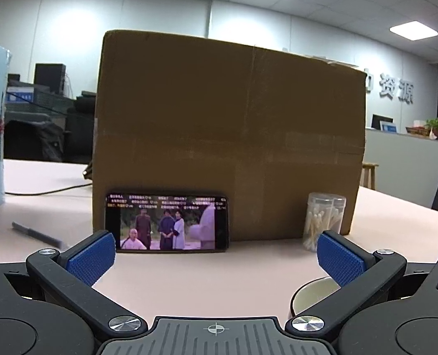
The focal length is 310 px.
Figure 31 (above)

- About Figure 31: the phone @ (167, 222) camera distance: 40 cm.
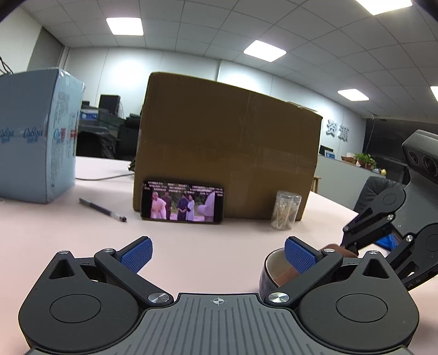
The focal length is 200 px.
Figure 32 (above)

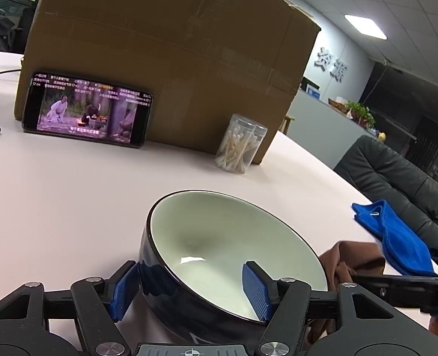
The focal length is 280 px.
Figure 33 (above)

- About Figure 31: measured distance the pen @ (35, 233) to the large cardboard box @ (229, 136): 30 cm.
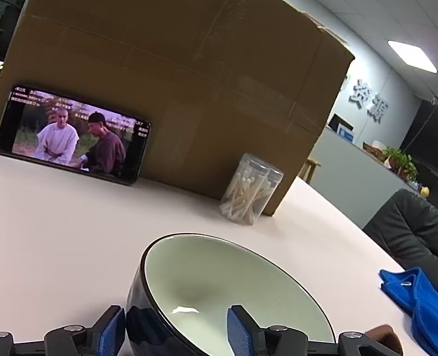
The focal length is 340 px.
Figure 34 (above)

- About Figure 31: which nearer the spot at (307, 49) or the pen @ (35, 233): The pen @ (35, 233).
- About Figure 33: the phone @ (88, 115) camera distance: 32 cm.
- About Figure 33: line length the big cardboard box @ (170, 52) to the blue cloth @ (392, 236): 46 cm.
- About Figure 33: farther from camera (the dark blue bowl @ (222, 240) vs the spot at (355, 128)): The spot at (355, 128).
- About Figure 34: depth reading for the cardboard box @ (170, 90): 39 cm.
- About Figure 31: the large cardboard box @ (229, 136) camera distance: 43 cm.
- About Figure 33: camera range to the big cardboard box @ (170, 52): 35 cm.
